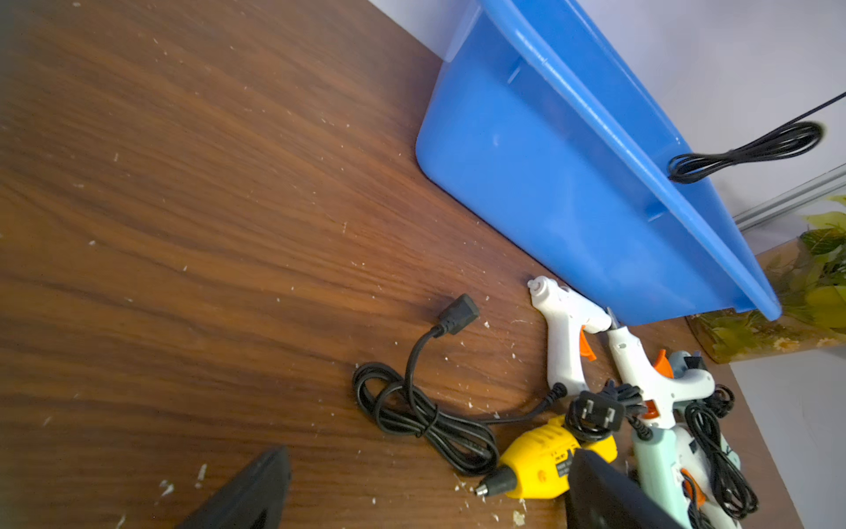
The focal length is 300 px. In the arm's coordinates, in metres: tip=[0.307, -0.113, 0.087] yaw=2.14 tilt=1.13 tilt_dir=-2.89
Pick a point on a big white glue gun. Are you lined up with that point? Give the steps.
Big white glue gun: pixel (571, 313)
Going straight down, the gripper lands at: (343, 464)
Gap right in the picture: about 0.189 m
Gap up in the picture: about 0.116 m
Picture right, in the arm's axes = (cos(yaw), sin(yaw)) = (cos(2.14), sin(2.14)) = (-0.539, 0.842)
Picture up, in the arm's axes = (-sin(yaw), cos(yaw)) = (-0.842, -0.539)
Move = gap right * picture right + gap up * picture up = 0.189 * (-0.539, 0.842) + 0.116 * (-0.842, -0.539) = (-0.200, 0.097) m
New position = tip + move = (0.307, -0.113) + (-0.200, 0.097) = (0.107, -0.016) m
Distance to move = sqrt((-0.200)^2 + 0.097^2) = 0.222 m
Lined up (within 0.02 m)? 0.222 >= 0.02, so no
